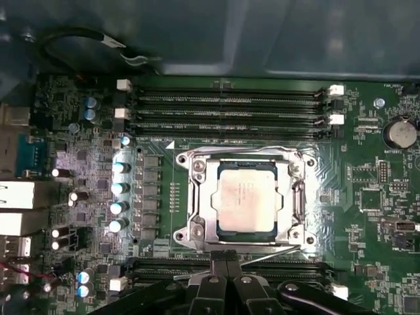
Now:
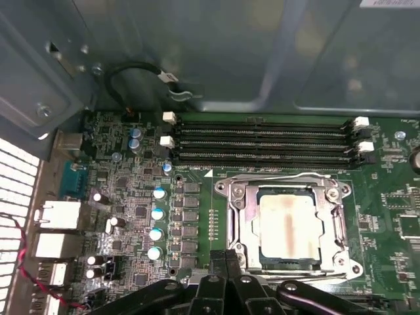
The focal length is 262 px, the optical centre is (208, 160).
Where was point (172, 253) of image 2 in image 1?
[134, 224]
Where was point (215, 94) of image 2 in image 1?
[175, 58]
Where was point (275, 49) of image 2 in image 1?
[230, 14]
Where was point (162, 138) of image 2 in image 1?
[116, 110]
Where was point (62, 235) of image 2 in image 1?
[20, 215]
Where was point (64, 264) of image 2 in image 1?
[29, 238]
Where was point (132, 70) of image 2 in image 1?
[68, 37]
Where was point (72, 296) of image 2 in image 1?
[44, 263]
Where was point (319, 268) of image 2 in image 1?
[274, 240]
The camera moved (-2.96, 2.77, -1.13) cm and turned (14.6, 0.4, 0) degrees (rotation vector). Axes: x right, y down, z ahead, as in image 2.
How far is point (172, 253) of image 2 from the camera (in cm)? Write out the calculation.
Match in image 1: (134, 224)
Lens distortion: small
Without the rotation = (134, 224) rotated by (-14.6, -0.4, 0) degrees = (124, 301)
Shift in x = 124 - 172 = -48 px
Pixels from centre = 124 - 208 = -84 px
Depth = (focal length · move right - pixels from centre · move ahead) / shift = (262 · (-2.96) - (-84) · (-1.13)) / (-48) = (-775.52 - 94.92) / (-48) = -870.44 / (-48) = 18.1 cm
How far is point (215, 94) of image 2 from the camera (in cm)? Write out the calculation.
Match in image 1: (175, 58)
Lens distortion: small
Without the rotation = (175, 58) rotated by (-14.6, -0.4, 0) degrees = (175, 129)
Shift in x = 175 - 215 = -40 px
Pixels from centre = 175 - 208 = -33 px
Depth = (focal length · move right - pixels from centre · move ahead) / shift = (262 · (-2.96) - (-33) · (-1.13)) / (-40) = (-775.52 - 37.29) / (-40) = -812.81 / (-40) = 20.3 cm
